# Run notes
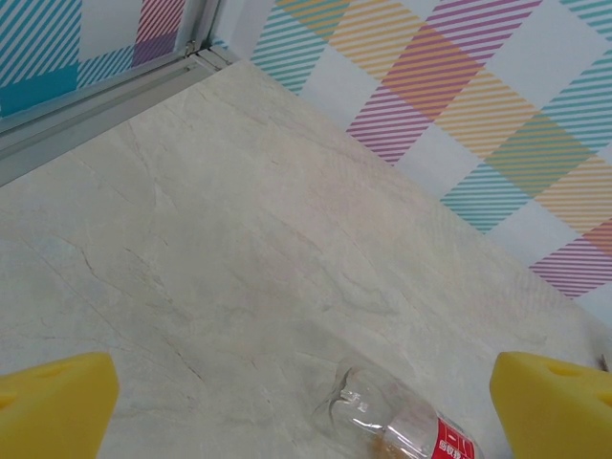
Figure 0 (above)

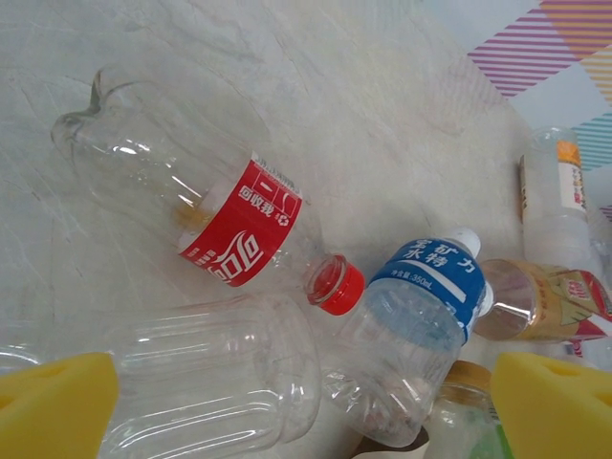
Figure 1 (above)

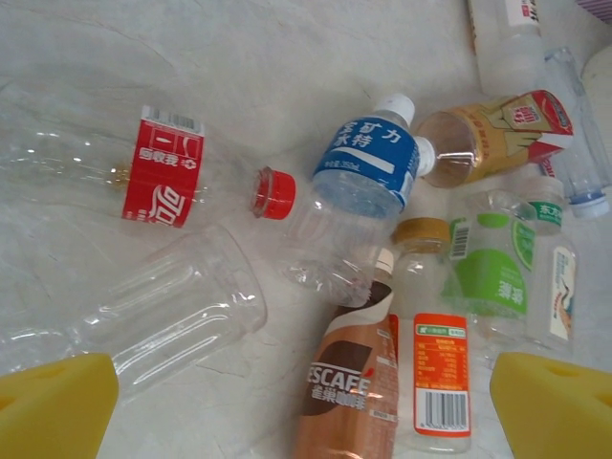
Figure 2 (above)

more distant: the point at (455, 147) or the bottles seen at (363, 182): the point at (455, 147)
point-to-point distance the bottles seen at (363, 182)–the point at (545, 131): 20 centimetres
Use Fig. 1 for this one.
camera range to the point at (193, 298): 20 centimetres
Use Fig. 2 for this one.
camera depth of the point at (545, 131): 32 centimetres
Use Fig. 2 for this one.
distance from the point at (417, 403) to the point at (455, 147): 19 centimetres
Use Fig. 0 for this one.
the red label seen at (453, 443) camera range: 24 centimetres
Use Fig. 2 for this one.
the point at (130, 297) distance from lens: 22 centimetres
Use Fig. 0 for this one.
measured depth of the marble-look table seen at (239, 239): 34 centimetres
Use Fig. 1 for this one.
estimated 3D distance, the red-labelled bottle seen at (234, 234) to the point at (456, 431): 23 centimetres
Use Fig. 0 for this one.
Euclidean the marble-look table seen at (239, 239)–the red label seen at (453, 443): 22 centimetres
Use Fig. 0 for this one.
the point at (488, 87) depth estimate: 45 centimetres
